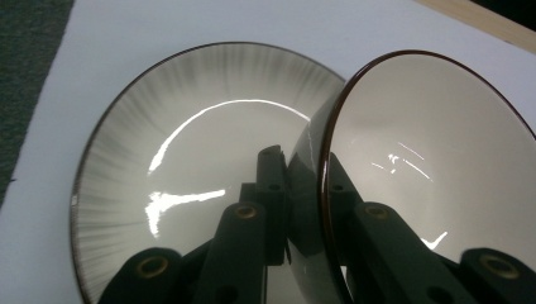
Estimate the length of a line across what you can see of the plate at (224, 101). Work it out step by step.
Actual span ≈ 14.6 cm
Opposite edges: (75, 263), (275, 47)
Apparent span = √((275 − 75)² + (263 − 47)²) = 294 px
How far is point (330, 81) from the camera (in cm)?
18.3
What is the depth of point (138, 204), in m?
0.135
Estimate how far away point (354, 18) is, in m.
0.264
